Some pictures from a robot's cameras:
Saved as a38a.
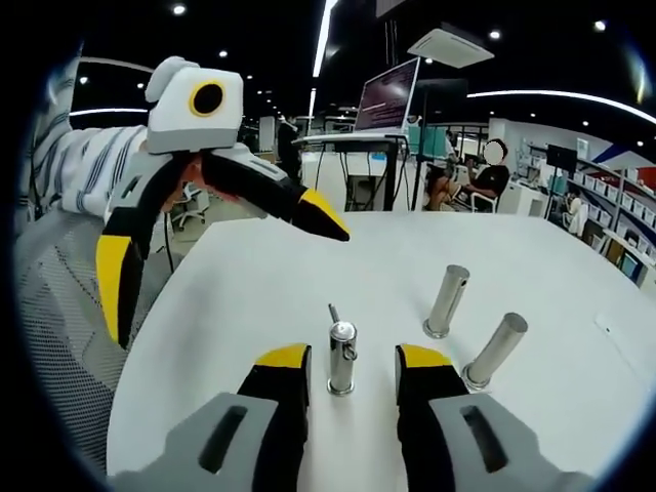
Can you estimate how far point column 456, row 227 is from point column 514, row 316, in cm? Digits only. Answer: 36.2
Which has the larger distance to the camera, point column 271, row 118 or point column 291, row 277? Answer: point column 271, row 118
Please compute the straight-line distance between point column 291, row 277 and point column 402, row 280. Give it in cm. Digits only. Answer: 12.8
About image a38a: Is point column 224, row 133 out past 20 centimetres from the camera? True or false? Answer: False
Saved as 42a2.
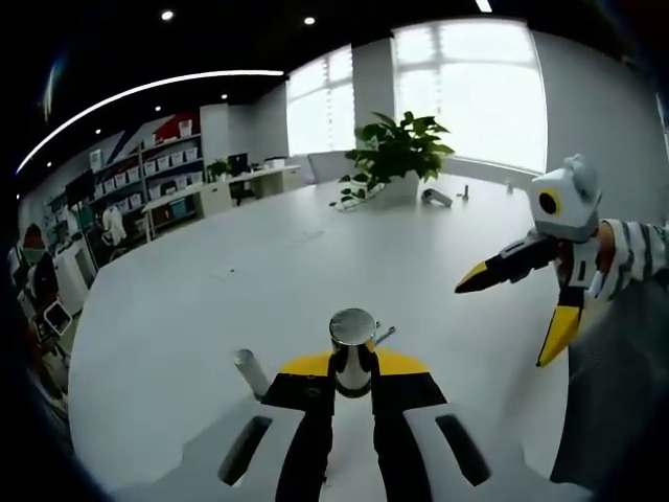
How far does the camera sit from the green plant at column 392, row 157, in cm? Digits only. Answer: 74.8
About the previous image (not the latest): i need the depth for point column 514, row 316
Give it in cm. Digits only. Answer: 9.9
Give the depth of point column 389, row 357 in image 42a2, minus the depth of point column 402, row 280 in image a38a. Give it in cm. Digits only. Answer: -14.9
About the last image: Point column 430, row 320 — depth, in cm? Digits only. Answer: 27.3
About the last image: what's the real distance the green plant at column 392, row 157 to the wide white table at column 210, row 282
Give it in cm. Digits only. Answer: 70.9
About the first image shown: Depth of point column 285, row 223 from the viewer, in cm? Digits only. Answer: 39.3
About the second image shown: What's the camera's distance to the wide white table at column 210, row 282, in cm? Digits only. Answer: 37.0
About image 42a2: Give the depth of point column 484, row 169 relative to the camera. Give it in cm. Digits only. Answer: 182.0
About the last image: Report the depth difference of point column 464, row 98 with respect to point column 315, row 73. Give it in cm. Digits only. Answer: -115.0
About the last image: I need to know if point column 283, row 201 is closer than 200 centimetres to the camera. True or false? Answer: True
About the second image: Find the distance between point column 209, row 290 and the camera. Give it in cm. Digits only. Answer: 35.0
